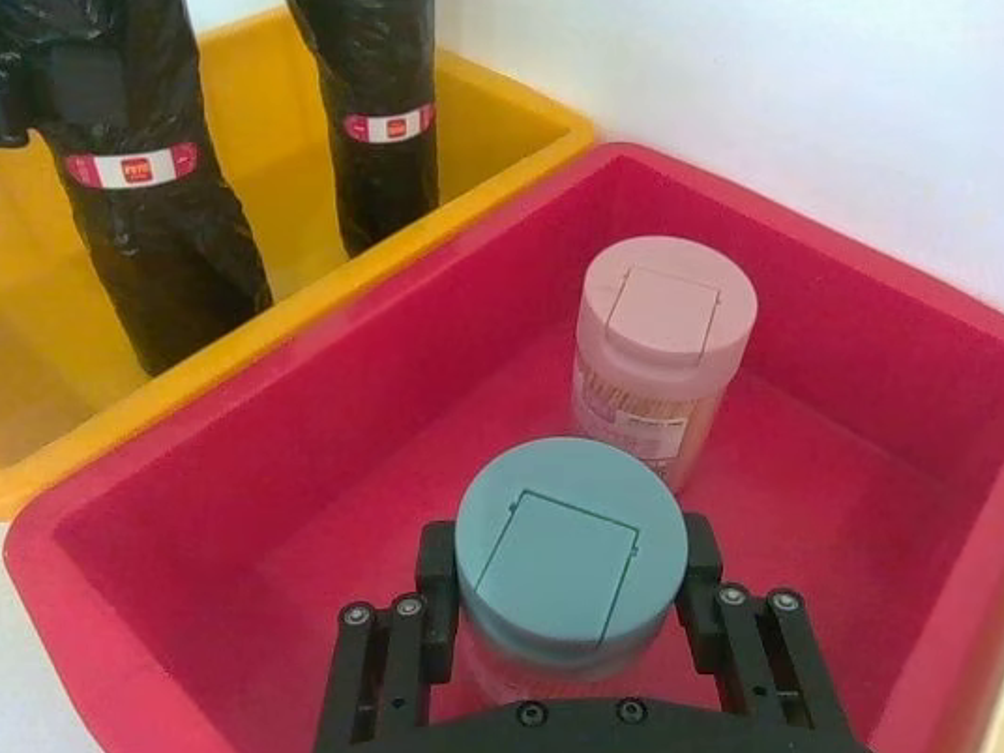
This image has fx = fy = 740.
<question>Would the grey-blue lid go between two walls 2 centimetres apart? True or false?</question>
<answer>False.</answer>
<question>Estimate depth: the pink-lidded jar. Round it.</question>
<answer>Somewhere near 20 centimetres.</answer>
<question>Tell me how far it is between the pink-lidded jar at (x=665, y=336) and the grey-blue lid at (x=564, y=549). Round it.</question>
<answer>I'd say 7 centimetres.</answer>
